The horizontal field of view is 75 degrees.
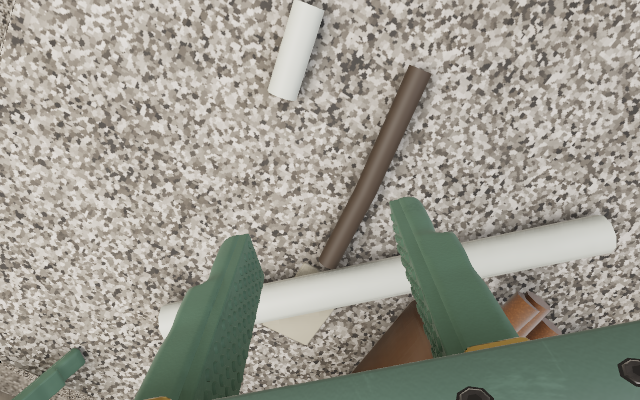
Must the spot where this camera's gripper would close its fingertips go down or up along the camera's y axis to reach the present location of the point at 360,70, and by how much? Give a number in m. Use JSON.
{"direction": "up", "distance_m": 0.121}

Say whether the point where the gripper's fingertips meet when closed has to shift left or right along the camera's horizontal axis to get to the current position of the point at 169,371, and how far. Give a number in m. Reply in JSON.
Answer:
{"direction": "left", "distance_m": 0.035}

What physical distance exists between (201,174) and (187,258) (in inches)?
3.58

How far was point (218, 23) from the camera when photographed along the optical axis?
0.33 meters

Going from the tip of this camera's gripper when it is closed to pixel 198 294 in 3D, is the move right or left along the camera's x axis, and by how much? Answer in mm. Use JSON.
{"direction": "left", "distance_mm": 36}

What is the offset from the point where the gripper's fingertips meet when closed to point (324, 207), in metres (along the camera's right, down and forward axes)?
(0.003, -0.008, 0.235)

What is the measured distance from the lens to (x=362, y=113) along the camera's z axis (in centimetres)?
35.2

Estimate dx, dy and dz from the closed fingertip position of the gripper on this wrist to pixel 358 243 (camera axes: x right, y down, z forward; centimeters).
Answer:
(3.6, 2.8, 25.0)

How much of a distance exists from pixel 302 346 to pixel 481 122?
29.3 centimetres

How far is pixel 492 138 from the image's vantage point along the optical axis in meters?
0.36

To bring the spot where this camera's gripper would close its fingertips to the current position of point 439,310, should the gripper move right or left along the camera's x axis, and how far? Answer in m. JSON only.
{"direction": "right", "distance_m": 0.024}

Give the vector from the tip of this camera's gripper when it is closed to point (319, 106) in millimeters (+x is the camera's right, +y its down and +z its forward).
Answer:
(-2, -94, 198)

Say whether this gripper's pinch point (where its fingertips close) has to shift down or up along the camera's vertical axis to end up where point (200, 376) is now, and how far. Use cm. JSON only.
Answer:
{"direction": "down", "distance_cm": 2.4}

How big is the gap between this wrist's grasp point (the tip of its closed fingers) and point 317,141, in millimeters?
220

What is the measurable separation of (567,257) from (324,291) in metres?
0.22

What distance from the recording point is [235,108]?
1.151 feet

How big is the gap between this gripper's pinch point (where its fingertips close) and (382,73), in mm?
227

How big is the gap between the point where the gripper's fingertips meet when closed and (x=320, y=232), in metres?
0.24

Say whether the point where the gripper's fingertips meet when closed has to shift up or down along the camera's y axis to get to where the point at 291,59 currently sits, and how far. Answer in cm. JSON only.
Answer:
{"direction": "up", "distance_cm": 12.1}

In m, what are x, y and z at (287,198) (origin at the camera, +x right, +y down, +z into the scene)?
(-0.030, -0.001, 0.383)
